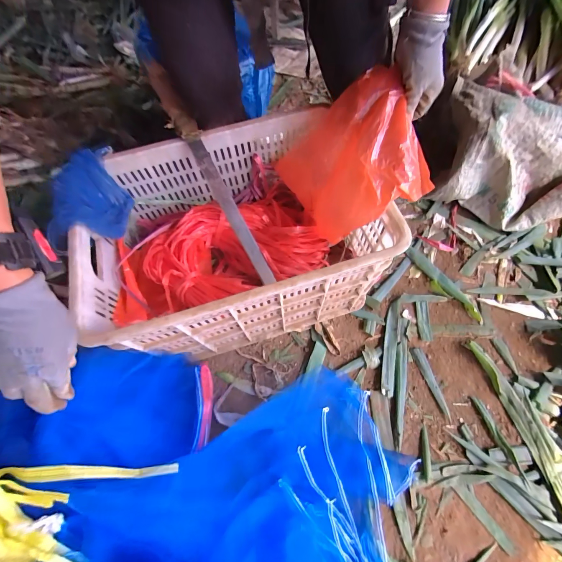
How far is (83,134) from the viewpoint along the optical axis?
0.966m

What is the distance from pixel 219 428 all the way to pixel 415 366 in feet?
1.498

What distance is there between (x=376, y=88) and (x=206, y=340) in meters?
0.526

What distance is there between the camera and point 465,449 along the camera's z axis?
59.2cm

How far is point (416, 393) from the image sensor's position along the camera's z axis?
64.5 cm

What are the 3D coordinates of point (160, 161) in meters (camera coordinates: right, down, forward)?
(-0.235, -0.232, 0.565)

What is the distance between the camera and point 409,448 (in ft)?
1.961

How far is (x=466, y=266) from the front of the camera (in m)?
0.749

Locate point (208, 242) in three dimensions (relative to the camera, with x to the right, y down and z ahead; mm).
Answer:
(-159, -84, 633)

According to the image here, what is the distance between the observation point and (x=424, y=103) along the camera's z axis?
1.478 ft

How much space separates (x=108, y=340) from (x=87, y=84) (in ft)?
3.534

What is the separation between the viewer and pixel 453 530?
53.9cm

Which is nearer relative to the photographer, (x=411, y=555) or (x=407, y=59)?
(x=407, y=59)

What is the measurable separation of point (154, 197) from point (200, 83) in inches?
10.41

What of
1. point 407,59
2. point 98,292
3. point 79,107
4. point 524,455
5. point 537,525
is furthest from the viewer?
point 79,107

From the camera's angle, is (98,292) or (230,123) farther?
(230,123)

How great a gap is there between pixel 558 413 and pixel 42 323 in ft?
2.964

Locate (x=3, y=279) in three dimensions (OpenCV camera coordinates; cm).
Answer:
(-26.1, -0.2, 27.4)

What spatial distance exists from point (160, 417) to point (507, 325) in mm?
778

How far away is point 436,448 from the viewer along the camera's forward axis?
60.1 cm

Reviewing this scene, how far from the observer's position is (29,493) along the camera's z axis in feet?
1.040

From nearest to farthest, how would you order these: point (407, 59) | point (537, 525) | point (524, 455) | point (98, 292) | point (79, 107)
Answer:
point (407, 59), point (98, 292), point (537, 525), point (524, 455), point (79, 107)

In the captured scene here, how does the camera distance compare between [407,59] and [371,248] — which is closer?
[407,59]
